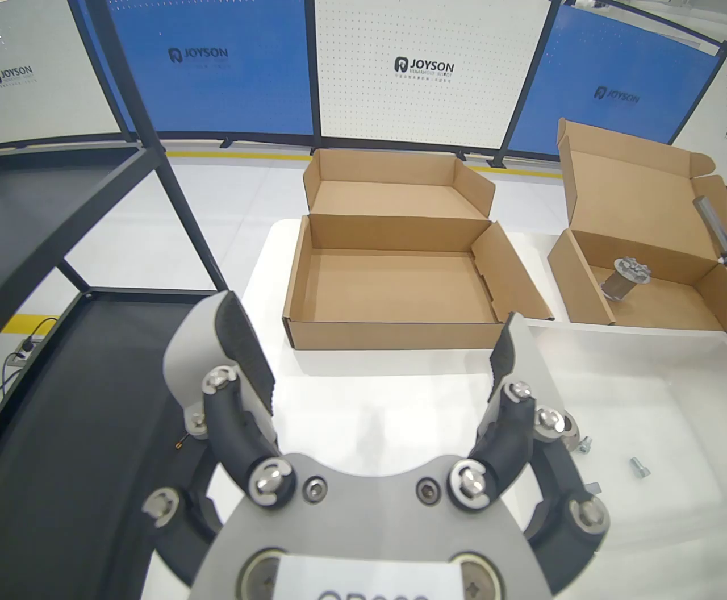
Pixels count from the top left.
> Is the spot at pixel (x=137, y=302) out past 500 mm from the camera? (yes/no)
Yes
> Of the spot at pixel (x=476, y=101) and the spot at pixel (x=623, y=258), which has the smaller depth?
The spot at pixel (x=623, y=258)
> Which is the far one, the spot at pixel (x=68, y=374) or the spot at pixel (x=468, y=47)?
The spot at pixel (x=468, y=47)
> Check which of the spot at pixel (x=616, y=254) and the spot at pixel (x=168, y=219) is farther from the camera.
The spot at pixel (x=168, y=219)
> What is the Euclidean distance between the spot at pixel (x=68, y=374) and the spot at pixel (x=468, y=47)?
2150 mm
